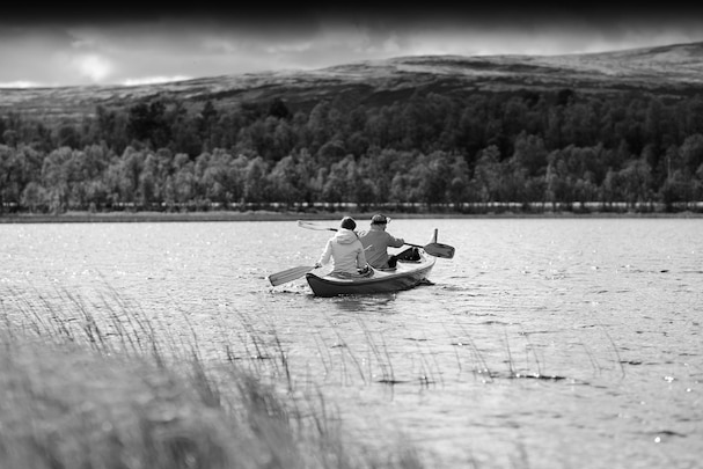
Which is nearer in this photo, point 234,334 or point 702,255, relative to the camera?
point 234,334

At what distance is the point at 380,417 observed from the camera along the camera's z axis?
690 inches

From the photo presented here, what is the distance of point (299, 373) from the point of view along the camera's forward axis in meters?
21.7

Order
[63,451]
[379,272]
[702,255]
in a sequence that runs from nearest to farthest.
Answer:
[63,451], [379,272], [702,255]

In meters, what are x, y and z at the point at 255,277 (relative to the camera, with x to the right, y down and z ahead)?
(-4.94, 2.20, 52.22)

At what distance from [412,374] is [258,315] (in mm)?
12693

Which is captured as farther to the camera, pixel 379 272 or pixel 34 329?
pixel 379 272

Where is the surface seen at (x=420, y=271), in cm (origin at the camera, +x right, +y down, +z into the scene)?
(287, 153, 4190)

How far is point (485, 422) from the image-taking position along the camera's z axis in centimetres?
1726

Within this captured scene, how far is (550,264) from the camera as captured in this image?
6418 cm

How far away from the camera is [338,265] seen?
118 ft

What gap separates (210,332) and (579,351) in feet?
34.1

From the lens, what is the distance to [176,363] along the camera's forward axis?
68.2 ft

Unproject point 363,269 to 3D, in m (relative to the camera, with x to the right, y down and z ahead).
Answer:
(0.42, 1.25, 36.53)

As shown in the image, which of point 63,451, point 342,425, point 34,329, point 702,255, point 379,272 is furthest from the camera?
point 702,255

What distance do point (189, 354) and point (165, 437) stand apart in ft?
40.4

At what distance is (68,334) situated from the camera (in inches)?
1049

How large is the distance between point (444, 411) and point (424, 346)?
7.82 m

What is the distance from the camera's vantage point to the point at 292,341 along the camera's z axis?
2680cm

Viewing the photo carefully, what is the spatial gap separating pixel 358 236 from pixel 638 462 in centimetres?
2412

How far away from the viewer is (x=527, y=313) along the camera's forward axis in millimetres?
34528

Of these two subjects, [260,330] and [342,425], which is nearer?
[342,425]

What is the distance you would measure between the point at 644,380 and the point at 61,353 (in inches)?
458
